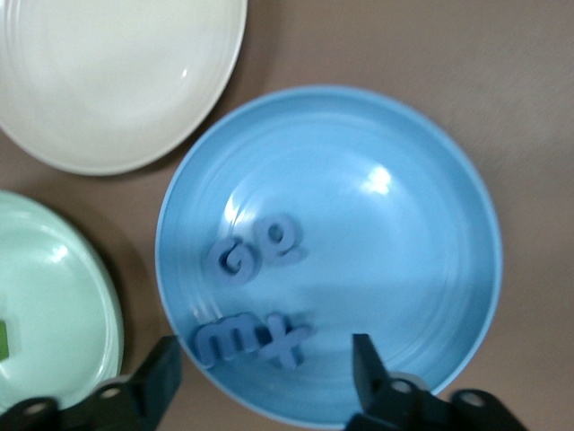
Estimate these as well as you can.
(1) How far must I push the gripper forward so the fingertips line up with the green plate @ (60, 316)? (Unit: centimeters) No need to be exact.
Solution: 9cm
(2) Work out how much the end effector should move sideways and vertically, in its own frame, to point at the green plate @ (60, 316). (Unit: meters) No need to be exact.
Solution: 0.16m left, then 0.03m down
